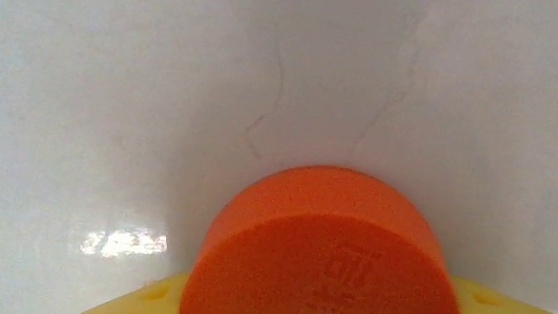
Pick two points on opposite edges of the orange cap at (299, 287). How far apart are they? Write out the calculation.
Physical size: about 4.4 cm
Endpoints: (185, 287), (452, 287)
Size in the image = 452 - 185 = 267 px
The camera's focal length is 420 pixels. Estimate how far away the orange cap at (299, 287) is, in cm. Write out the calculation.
Distance from the camera = focal length * physical size / size in the image = 420 * 4.4 / 267 = 6.9 cm
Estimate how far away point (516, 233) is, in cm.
8.8
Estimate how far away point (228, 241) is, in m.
0.067
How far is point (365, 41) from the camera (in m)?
0.074
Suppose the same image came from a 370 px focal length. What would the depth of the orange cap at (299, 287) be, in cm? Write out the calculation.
Distance from the camera = focal length * physical size / size in the image = 370 * 4.4 / 267 = 6.1 cm
